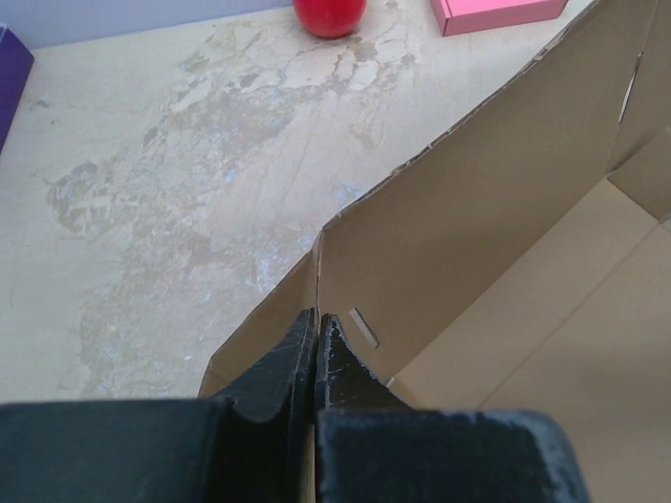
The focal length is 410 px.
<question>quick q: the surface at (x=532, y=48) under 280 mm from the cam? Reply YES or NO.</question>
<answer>NO.</answer>
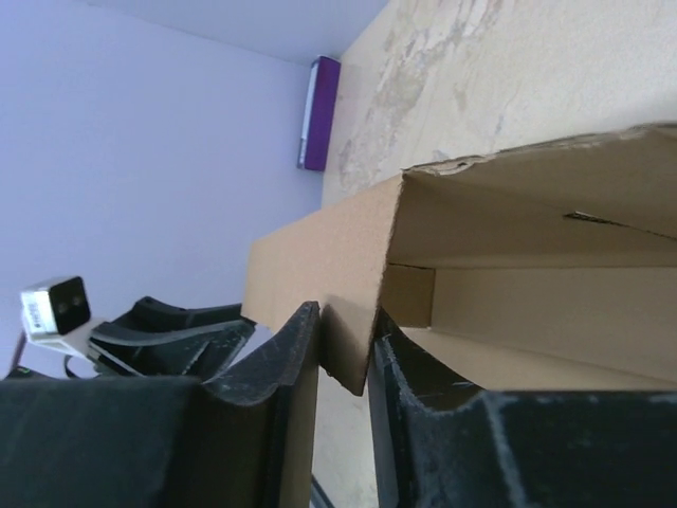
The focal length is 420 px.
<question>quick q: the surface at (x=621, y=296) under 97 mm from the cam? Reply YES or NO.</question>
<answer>NO.</answer>
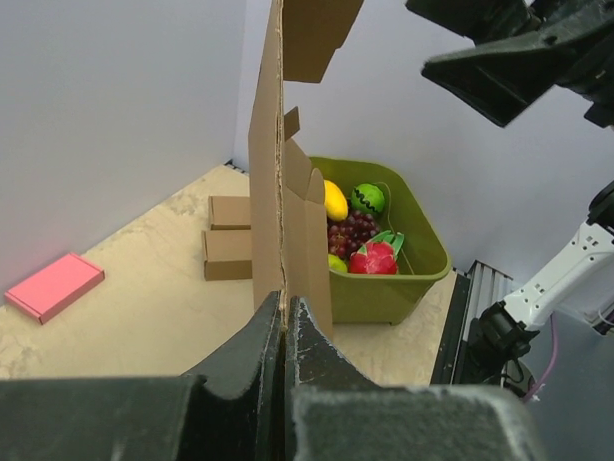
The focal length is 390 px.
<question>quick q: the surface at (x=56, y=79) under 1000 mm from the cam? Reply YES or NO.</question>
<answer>YES.</answer>
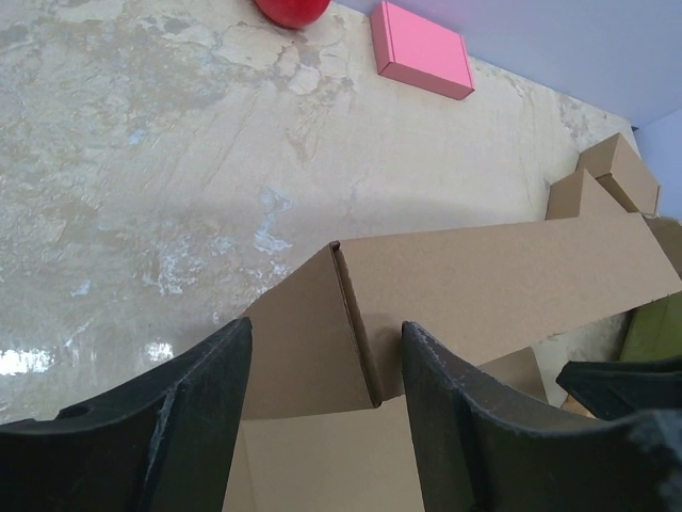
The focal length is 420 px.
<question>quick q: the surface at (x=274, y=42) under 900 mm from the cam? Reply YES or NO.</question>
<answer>YES.</answer>
